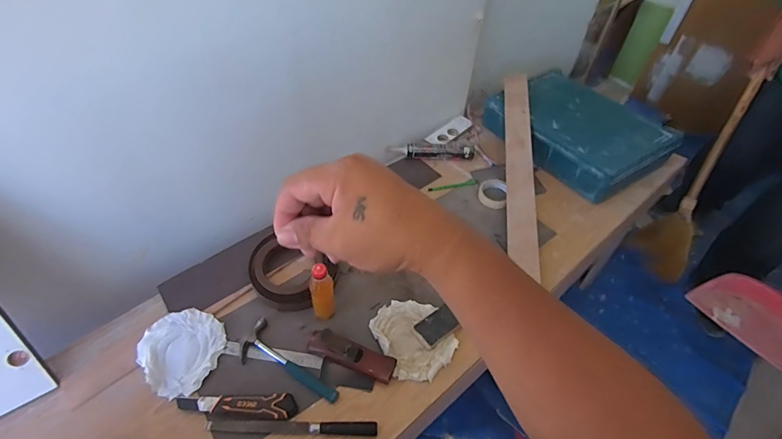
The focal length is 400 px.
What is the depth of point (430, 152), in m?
1.276
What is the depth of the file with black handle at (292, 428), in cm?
78.7
